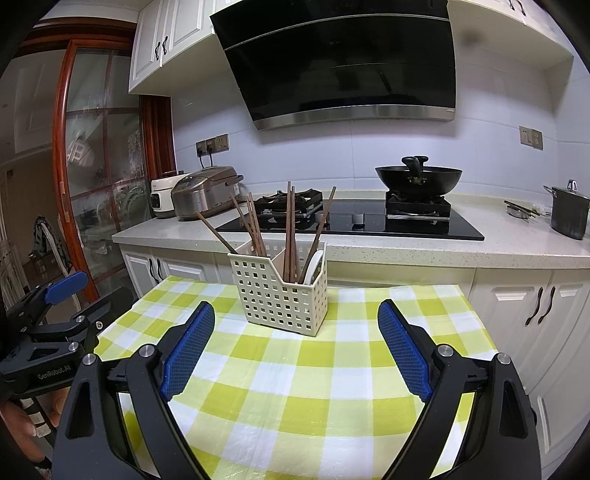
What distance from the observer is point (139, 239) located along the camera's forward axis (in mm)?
823

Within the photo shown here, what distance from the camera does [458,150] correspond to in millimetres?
767

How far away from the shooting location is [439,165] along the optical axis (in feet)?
2.723

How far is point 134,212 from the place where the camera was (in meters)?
1.283

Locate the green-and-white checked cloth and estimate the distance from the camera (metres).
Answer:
[295,388], 0.272 metres

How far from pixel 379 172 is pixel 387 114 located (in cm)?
33.4

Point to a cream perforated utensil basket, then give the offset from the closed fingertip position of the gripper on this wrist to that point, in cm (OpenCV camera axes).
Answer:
[282,295], offset (-2.4, 4.5, 22.7)

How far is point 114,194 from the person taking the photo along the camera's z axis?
3.522 ft

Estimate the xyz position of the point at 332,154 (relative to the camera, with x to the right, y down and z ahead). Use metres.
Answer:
(0.164, -0.419, 0.998)

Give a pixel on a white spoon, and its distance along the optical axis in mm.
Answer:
[312, 268], 376 mm

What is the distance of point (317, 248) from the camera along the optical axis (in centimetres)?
38.9

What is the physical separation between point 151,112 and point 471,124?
1.897m

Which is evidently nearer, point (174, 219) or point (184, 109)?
point (174, 219)

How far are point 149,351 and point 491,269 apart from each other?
0.615 m

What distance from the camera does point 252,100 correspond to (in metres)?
0.860

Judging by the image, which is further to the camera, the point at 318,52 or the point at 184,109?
the point at 184,109

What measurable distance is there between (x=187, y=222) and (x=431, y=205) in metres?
0.955

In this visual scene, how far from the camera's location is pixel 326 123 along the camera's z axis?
3.112 feet

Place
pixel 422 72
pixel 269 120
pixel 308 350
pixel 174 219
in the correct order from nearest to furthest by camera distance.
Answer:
1. pixel 308 350
2. pixel 422 72
3. pixel 269 120
4. pixel 174 219

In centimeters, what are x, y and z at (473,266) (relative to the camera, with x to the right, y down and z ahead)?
(39.4, 4.8, 39.4)
